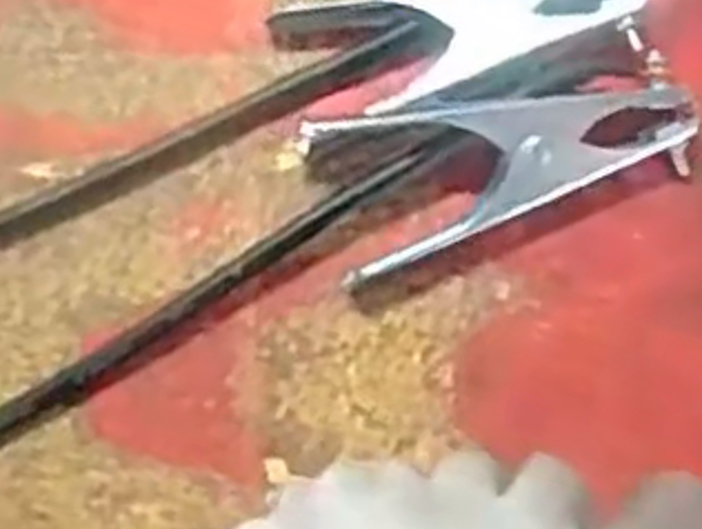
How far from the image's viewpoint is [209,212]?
0.494 metres

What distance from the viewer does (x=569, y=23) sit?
1.591ft

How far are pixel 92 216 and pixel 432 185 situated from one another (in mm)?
124

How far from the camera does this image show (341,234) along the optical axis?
48.8 centimetres

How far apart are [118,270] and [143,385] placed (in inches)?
1.73

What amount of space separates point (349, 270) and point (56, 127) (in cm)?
12.6

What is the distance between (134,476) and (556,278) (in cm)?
16.2

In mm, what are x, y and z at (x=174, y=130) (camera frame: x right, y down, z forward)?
(-66, -50, 505)

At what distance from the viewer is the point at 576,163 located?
1.544 feet

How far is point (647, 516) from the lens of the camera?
0.381 meters

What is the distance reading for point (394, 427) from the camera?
468 mm

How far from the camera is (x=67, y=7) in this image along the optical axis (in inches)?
20.68

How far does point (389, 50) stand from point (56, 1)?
13.3 centimetres

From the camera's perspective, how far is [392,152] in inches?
19.25

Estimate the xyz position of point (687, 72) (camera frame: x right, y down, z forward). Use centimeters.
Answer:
(12.6, -7.2, 50.0)

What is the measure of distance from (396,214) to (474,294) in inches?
1.60

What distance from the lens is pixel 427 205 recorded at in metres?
0.490

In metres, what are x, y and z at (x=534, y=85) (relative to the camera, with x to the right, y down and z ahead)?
(0.066, -0.064, 0.481)
